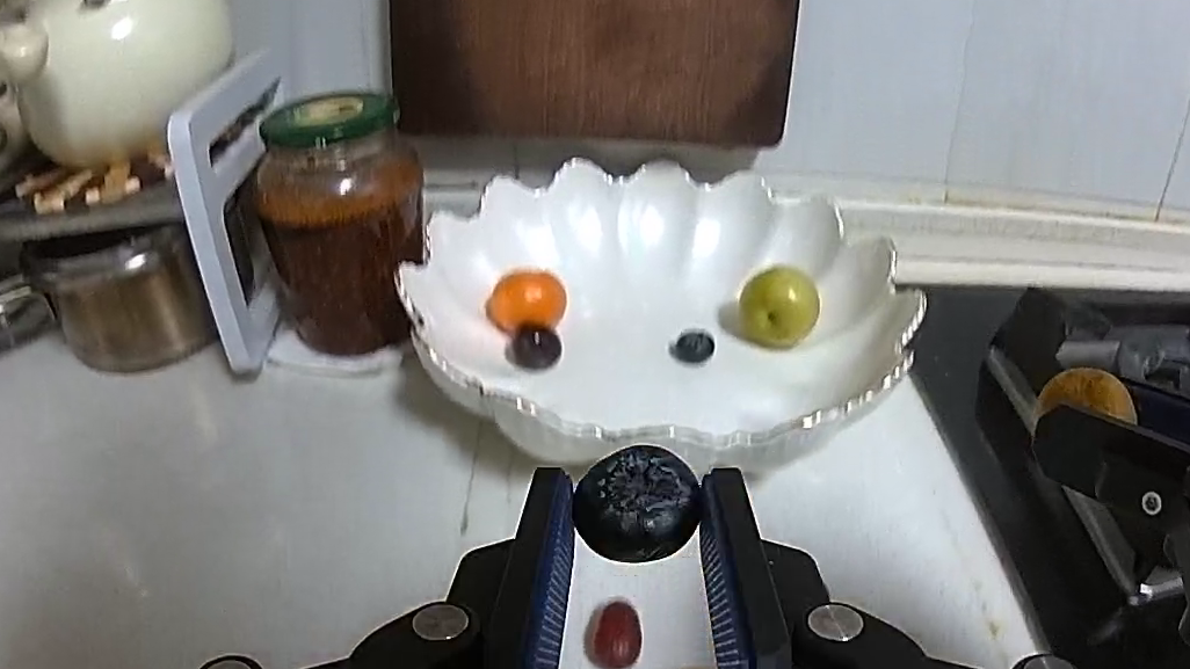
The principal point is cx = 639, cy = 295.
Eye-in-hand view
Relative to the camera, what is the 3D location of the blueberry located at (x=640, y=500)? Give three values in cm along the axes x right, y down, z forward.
(0.1, 3.3, 11.7)
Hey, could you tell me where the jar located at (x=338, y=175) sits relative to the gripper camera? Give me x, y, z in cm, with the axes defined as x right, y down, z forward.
(-16.1, -7.1, 35.9)
